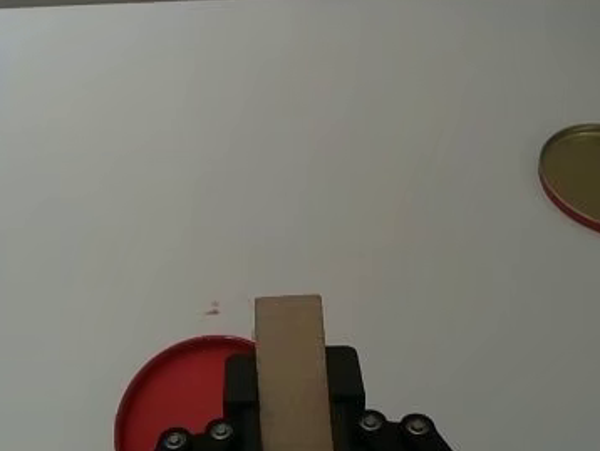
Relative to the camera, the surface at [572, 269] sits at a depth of 0.26 m.
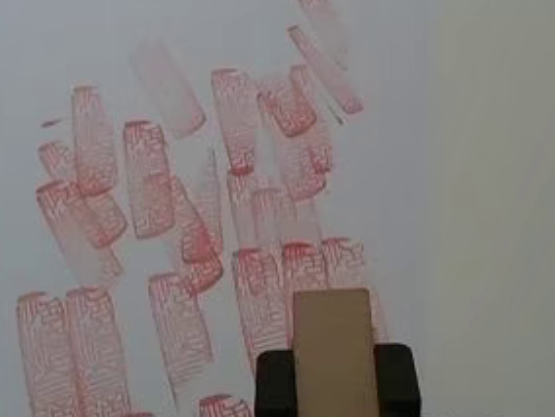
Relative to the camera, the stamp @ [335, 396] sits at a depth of 0.16 m.
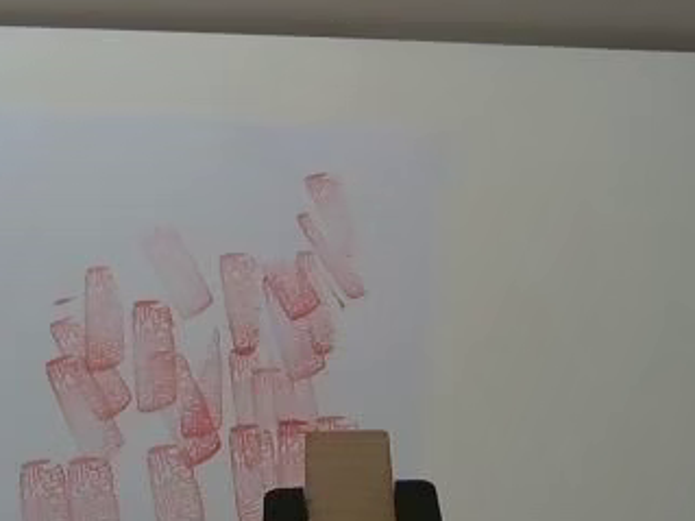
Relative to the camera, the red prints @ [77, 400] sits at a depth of 0.25 m.
